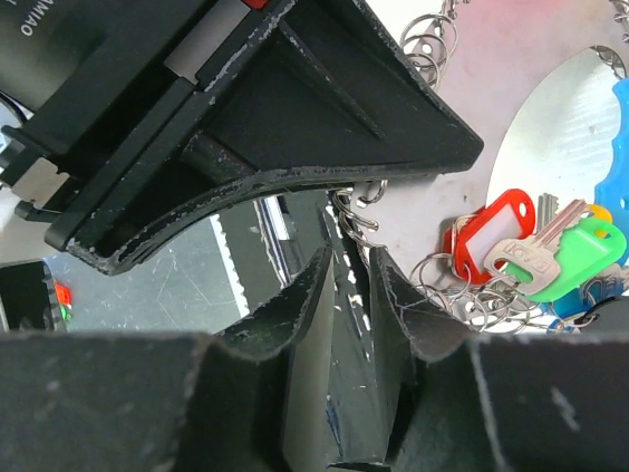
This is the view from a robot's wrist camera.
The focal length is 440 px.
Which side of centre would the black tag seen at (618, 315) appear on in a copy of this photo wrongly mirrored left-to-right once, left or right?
Left
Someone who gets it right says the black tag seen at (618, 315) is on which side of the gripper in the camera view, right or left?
Right
